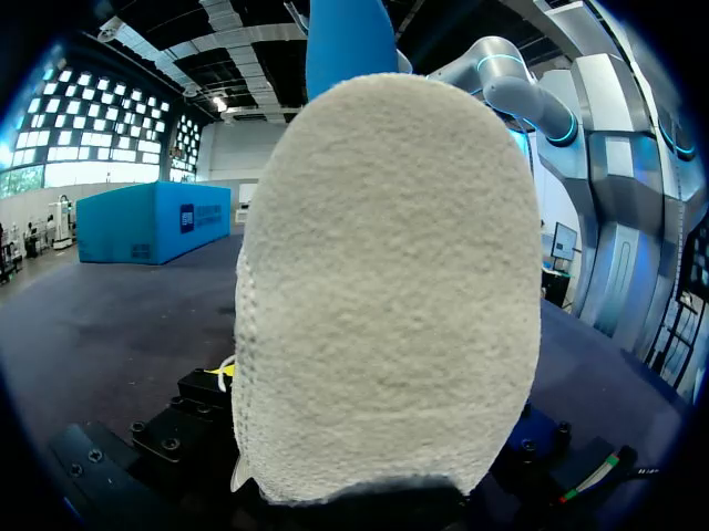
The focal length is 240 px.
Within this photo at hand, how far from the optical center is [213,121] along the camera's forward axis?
519.9 centimetres

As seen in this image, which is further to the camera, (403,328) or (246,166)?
(246,166)

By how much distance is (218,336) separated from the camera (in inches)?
6.16

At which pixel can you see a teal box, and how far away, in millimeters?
(156,221), 273 millimeters

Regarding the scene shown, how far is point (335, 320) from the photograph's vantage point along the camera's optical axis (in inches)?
1.54

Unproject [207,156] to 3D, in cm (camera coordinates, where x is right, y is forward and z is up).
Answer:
(-435.9, 546.2, 345.9)

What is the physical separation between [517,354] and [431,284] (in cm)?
2.6

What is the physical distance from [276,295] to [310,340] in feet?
0.035

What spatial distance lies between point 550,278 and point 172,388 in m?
2.627

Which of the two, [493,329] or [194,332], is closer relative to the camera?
[493,329]

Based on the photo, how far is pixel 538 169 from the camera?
2.260 meters

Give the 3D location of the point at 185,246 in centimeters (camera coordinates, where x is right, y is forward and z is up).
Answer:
(-32.9, 37.7, 4.9)

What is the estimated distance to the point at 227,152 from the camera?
565.2 centimetres

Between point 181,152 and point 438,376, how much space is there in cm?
778.6

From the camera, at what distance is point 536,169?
2297 millimetres

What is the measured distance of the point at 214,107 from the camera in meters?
4.850

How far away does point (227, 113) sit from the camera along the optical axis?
5.073 meters

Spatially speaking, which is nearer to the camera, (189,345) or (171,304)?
(189,345)
